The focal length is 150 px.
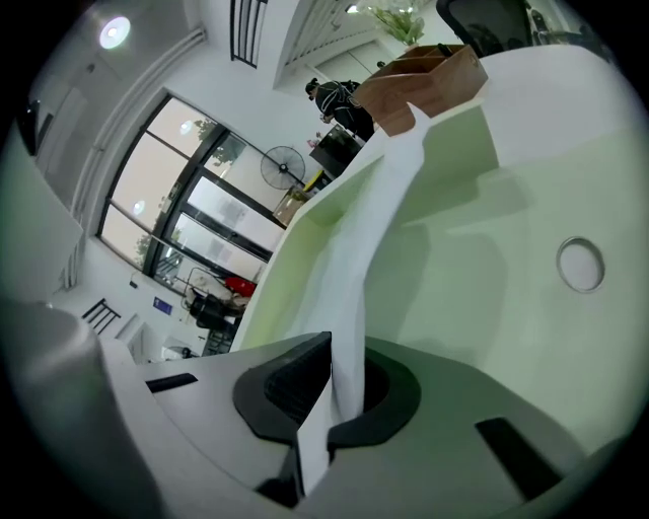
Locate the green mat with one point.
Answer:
[477,253]

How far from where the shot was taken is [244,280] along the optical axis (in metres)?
3.082

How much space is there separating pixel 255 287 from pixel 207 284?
3.117 feet

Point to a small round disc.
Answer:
(580, 265)

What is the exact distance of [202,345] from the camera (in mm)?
2398

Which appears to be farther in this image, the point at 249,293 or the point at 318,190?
the point at 249,293

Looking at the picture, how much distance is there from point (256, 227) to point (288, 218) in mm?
926

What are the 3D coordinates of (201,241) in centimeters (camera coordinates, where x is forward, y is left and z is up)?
(251.8, 263.0, 33.1)

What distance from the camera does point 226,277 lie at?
285.2cm

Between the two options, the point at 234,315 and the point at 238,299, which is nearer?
the point at 234,315

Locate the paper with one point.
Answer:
[375,234]

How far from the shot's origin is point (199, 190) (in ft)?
7.383

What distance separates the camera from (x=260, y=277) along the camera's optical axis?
10.659 feet

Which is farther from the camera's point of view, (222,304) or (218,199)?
(218,199)

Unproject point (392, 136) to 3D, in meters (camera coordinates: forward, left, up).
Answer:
(0.240, -0.118, 0.238)

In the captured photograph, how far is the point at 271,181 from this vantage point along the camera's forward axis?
242.6 centimetres

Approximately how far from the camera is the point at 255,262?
3109 mm

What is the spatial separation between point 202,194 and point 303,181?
2.026 m

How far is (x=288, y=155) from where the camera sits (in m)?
2.346

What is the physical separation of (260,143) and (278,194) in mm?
1055

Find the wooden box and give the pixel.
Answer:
(420, 87)

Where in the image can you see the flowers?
(401, 20)
